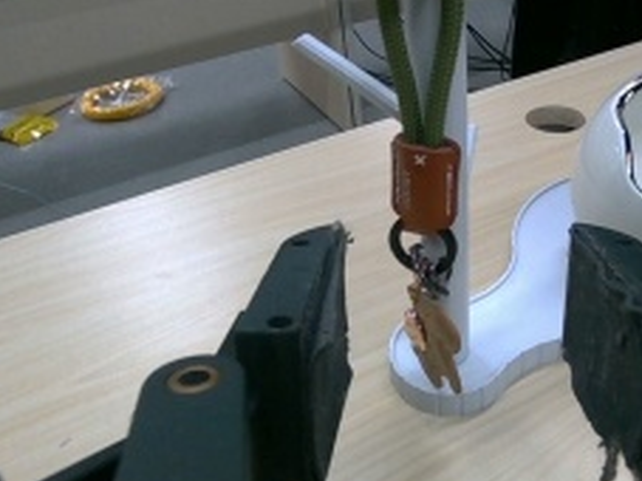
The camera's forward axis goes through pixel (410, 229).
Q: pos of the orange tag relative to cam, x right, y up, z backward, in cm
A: [0.5, 2.2, -20.8]
